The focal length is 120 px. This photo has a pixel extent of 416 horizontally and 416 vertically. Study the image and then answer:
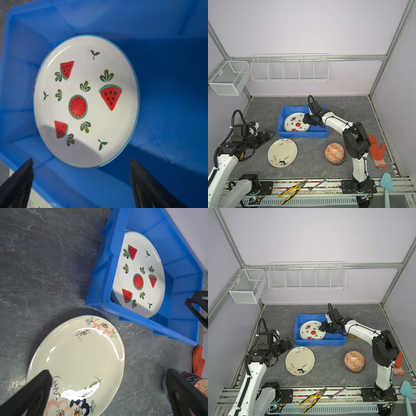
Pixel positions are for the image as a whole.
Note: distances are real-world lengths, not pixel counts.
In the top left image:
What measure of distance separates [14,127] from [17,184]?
0.19 metres

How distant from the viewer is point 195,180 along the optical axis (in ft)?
0.58

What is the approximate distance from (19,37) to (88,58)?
13.3 cm

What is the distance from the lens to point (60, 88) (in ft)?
0.68

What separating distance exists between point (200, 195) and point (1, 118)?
0.31 m

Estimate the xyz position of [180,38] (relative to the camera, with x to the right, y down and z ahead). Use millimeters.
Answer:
(98, -82, 177)

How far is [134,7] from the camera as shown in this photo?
13.3 cm

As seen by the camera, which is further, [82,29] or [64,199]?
[82,29]

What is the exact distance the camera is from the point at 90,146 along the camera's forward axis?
17.8 centimetres

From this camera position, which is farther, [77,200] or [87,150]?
[87,150]

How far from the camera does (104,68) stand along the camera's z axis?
177 mm

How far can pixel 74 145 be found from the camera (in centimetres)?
19.0

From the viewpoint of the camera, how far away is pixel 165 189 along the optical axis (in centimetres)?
7.4

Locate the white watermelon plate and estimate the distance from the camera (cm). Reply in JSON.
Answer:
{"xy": [86, 100], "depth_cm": 18.9}

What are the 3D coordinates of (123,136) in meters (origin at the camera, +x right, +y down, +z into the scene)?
(0.022, 0.038, 0.155)

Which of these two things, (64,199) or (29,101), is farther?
(29,101)

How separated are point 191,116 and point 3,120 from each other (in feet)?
0.97

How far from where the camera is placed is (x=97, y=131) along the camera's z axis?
178 millimetres
